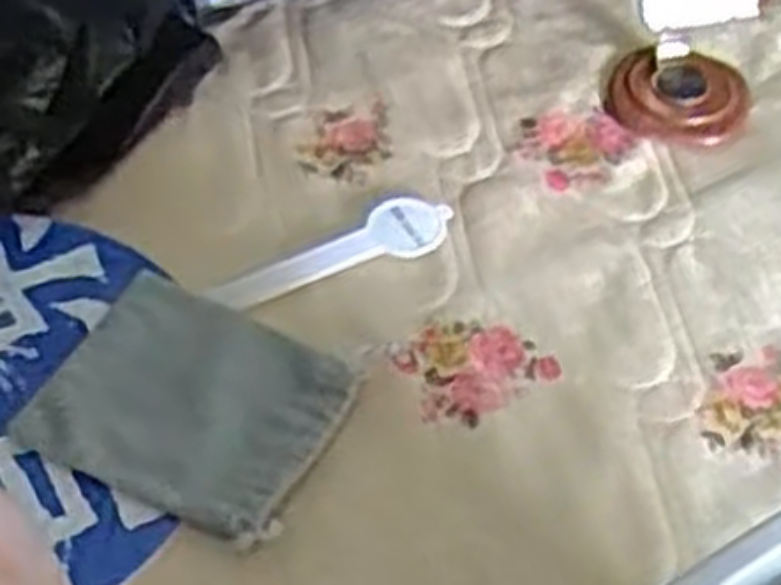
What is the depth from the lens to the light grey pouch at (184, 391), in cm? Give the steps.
Opposite edges: (74, 351), (313, 468)
Actual size across the view ~ 13.0 cm
Apparent size = sqrt((313 - 74)**2 + (468 - 351)**2) = 266 px
Focal length ~ 1310 px
Depth = focal length * actual size / apparent size = 1310 * 13.0 / 266 = 64.0 cm
